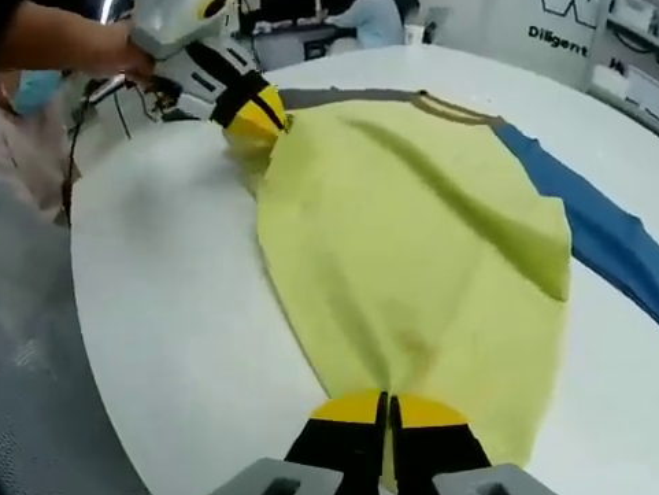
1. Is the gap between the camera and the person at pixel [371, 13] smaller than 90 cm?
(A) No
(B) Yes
(A)
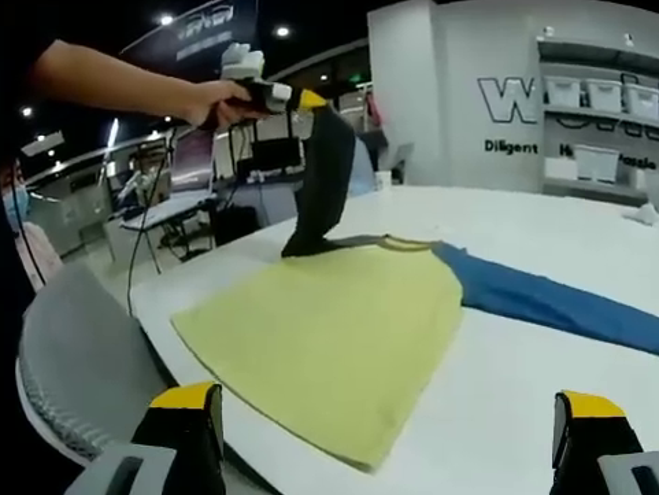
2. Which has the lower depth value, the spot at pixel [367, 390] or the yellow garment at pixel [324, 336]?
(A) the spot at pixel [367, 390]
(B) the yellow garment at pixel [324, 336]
(A)
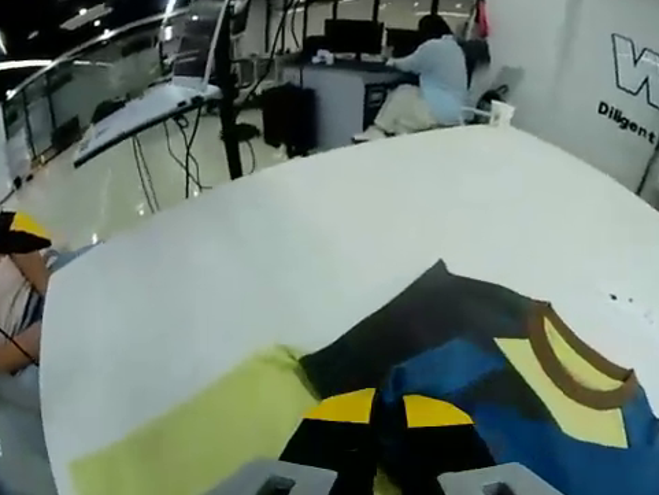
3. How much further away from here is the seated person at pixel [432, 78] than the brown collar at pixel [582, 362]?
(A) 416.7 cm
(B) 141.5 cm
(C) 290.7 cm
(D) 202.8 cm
(B)
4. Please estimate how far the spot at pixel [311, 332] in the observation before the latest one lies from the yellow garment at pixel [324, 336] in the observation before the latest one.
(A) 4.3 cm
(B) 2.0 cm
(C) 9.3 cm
(B)
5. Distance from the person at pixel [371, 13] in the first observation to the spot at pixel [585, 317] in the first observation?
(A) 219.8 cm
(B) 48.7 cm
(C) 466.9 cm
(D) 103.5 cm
(A)
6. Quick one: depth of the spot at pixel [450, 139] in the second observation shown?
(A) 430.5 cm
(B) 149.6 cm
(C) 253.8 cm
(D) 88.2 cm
(C)
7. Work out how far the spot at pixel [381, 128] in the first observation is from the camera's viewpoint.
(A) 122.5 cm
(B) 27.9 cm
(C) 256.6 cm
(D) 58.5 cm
(B)
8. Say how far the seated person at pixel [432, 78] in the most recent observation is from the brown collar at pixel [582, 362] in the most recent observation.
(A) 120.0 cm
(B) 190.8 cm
(B)
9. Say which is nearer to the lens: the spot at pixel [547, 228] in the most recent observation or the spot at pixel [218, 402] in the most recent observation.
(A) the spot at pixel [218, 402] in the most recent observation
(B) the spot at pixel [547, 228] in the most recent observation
(A)
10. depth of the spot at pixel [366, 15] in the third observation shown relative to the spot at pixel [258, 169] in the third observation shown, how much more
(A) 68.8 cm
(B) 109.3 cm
(B)
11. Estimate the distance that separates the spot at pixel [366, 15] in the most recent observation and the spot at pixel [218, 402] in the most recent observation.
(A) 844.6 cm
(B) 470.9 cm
(B)
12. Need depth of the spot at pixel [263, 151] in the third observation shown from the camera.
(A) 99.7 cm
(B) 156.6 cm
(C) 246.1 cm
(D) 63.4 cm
(C)
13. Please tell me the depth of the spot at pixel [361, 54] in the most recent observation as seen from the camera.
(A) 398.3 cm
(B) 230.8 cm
(B)
